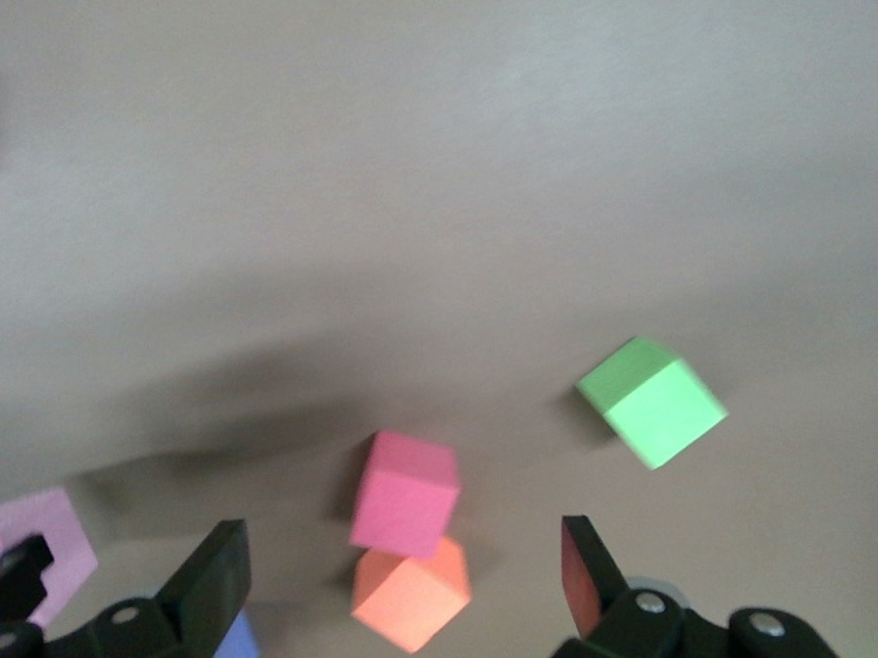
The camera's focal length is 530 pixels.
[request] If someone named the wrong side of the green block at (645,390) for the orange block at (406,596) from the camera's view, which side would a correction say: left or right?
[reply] left
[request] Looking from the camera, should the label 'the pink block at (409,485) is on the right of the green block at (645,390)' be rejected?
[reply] yes
